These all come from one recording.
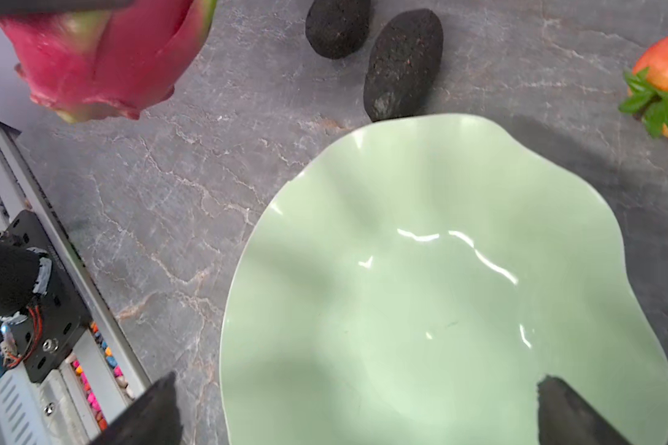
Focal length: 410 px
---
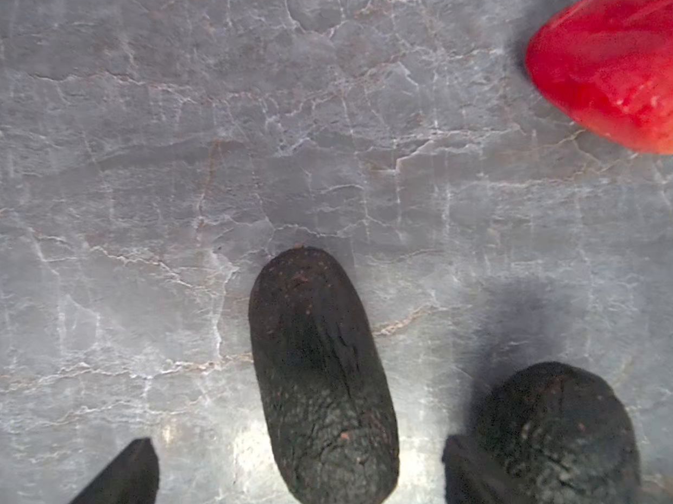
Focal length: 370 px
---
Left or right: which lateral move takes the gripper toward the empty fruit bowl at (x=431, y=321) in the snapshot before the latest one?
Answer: Right.
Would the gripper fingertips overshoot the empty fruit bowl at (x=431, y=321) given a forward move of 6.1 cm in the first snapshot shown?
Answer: No.
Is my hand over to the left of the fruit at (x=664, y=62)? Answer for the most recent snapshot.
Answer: Yes.
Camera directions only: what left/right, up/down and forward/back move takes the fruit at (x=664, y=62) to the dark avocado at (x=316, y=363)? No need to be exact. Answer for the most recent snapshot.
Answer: 11 cm to the left; 9 cm down; 1 cm forward.
